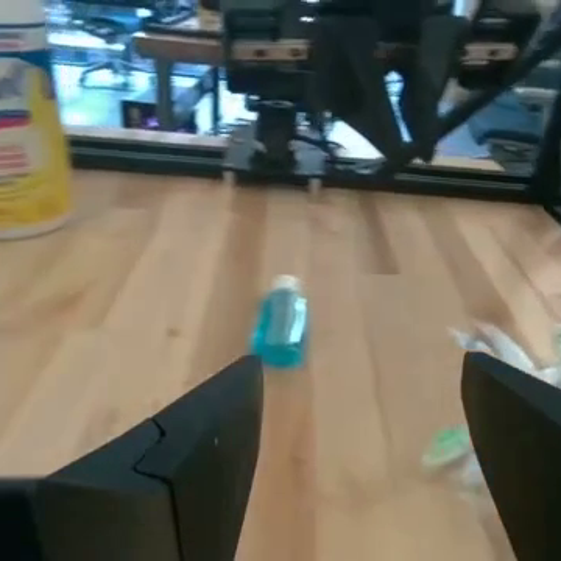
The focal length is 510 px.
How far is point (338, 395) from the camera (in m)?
0.333
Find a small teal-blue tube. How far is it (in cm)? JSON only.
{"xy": [282, 324], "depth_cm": 36.2}
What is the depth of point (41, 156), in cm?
43.8
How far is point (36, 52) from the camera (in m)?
0.404
